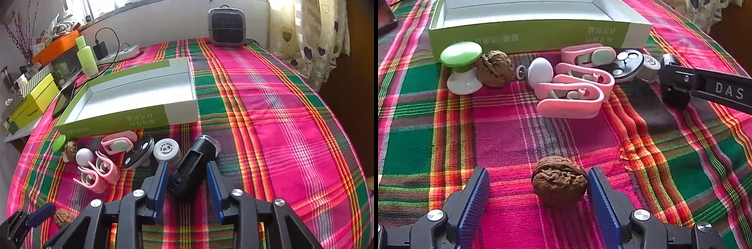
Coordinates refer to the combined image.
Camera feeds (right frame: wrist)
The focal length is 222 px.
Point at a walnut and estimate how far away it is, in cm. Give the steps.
Position in the image: (560, 181)
Edge pixels: (534, 167), (582, 196)
Span in pixels = √((582 − 534)² + (196 − 167)²) = 56 px
Physical span ≈ 2.8 cm
Depth = focal length × physical span ÷ span in pixels = 222 × 2.8 ÷ 56 = 11.1 cm
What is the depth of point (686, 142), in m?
0.153
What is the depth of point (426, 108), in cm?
15.6
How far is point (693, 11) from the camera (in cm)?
51.3
